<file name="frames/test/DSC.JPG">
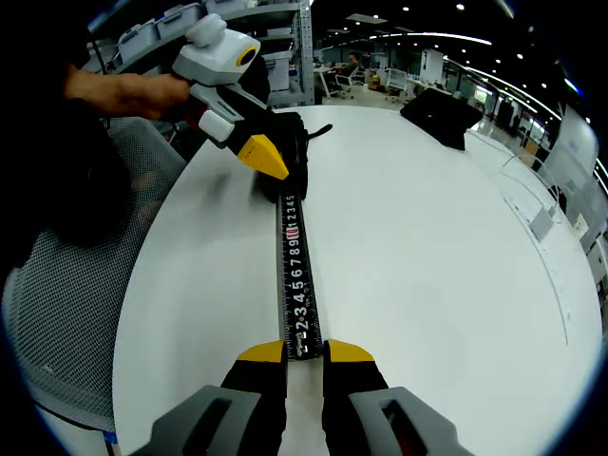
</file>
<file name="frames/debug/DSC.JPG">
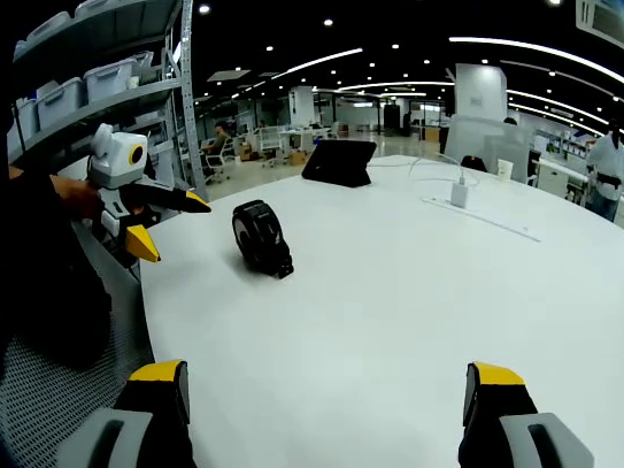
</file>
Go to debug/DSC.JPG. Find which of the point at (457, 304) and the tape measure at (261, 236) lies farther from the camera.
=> the tape measure at (261, 236)
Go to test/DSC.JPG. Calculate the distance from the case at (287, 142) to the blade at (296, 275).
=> about 12.9 centimetres
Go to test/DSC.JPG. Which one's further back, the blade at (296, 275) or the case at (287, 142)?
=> the case
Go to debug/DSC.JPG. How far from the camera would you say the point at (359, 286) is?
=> about 27.9 centimetres
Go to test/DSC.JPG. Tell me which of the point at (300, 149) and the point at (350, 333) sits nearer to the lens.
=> the point at (350, 333)
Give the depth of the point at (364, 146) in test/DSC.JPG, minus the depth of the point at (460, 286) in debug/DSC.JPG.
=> 5.3 centimetres
